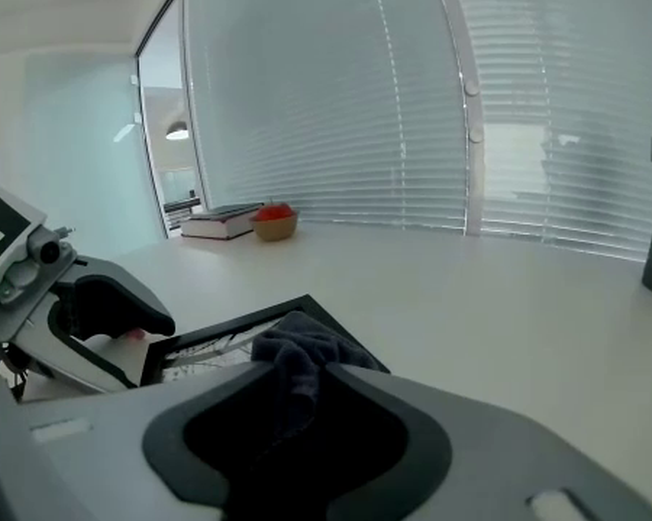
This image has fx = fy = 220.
the surface at x=302, y=427 camera depth: 10 cm.
viewer distance to the surface at x=225, y=269: 33 cm.
camera depth of the surface at x=142, y=185: 136 cm.
